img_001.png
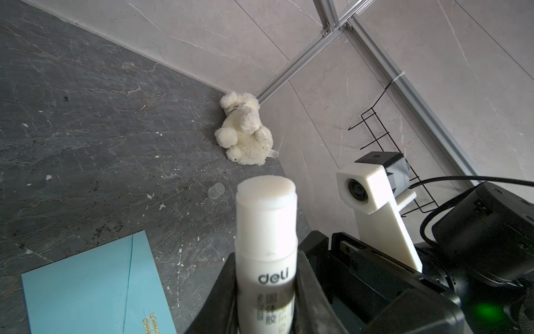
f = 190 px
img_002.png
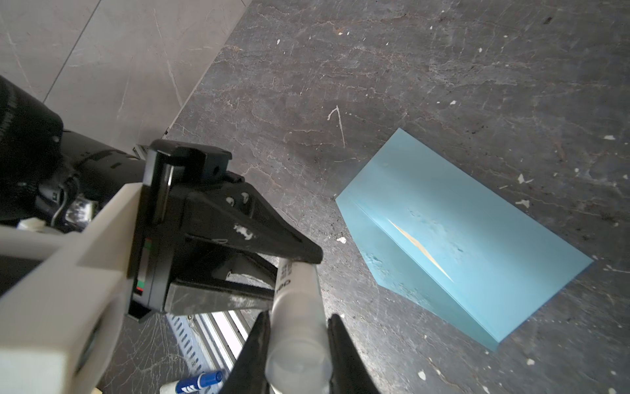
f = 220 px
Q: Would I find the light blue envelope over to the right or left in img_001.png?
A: left
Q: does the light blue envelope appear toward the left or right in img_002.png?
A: right
